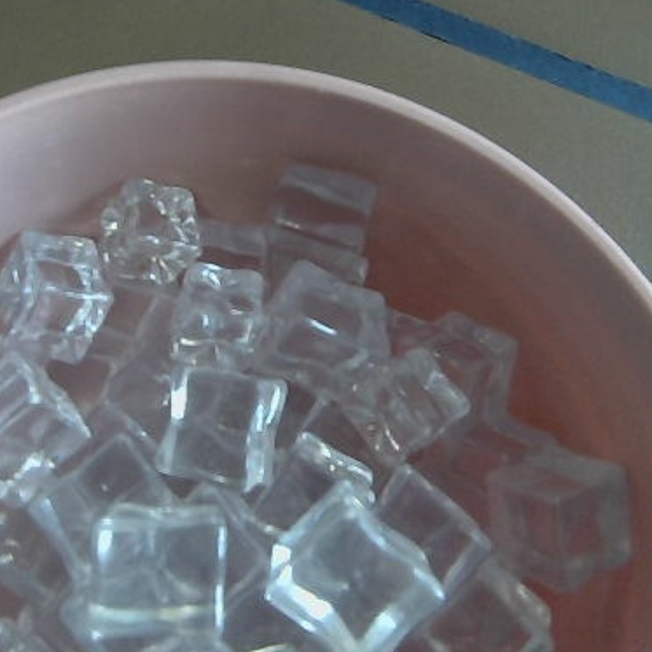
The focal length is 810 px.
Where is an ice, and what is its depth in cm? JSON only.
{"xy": [350, 581], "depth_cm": 17.0}
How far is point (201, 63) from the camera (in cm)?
15.5
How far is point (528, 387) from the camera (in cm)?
18.9
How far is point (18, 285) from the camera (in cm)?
19.2
